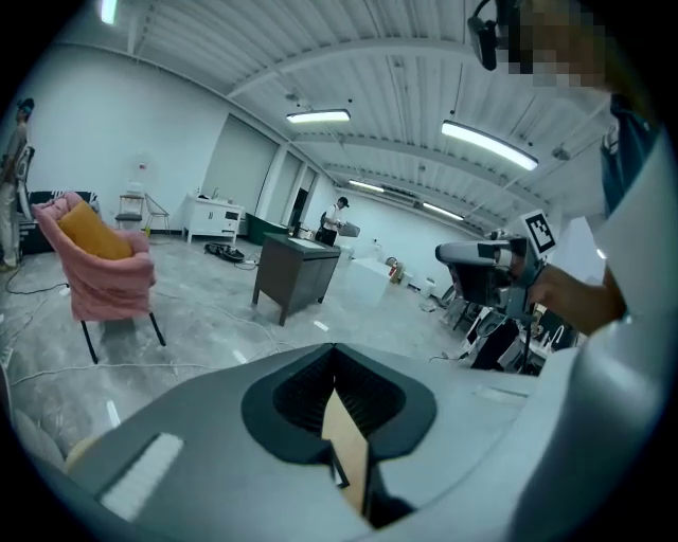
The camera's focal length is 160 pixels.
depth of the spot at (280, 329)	4.5 feet
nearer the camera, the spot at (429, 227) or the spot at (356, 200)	The spot at (429, 227)
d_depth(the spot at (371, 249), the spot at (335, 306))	12.3 feet
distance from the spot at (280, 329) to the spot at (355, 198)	18.5 feet
